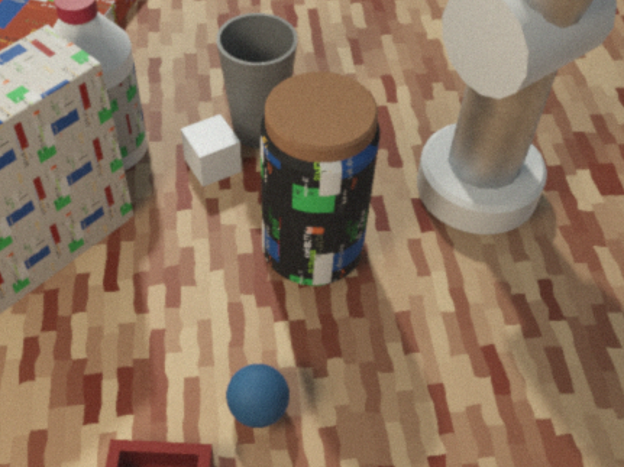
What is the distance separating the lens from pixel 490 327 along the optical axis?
0.610 m

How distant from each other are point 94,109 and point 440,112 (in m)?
0.333

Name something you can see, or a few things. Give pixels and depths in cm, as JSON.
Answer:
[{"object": "jar", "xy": [317, 175], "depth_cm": 52.1}, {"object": "cup", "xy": [254, 77], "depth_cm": 63.9}, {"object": "ball", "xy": [258, 395], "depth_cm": 52.3}]

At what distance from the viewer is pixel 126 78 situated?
63.0 cm

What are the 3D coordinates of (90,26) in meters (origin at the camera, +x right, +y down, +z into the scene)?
(-0.163, -0.153, 0.596)

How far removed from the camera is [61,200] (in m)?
0.580

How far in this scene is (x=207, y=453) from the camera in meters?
0.514

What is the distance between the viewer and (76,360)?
0.578 m

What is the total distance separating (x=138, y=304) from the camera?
60.9cm

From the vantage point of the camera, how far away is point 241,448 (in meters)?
0.543

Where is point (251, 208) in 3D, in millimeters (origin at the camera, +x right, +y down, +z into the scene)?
(-50, -20, 671)

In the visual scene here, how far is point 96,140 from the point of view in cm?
57.3
